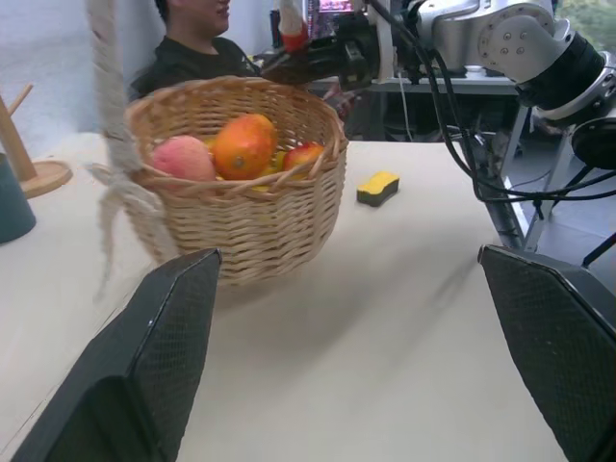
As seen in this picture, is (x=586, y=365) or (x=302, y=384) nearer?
(x=586, y=365)

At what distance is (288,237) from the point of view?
279 mm

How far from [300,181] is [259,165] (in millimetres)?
89

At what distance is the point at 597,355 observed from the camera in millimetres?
62

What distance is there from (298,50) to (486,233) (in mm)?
303

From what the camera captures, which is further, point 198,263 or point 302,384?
point 302,384

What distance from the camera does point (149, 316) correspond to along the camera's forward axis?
0.064m

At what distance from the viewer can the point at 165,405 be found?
0.064 metres

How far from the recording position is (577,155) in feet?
1.146

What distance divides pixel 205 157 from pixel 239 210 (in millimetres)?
98

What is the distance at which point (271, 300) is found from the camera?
359mm

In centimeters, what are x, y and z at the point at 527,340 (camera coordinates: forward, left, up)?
(8.0, -4.7, -2.3)

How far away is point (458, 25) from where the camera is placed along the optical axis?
0.303m

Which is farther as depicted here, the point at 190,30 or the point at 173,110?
the point at 190,30

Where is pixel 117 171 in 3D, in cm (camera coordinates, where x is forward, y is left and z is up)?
(22.9, 11.4, 3.7)

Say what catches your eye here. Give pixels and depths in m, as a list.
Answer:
- person [197, 38]: 0.922 m

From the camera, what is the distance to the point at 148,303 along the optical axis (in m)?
0.067
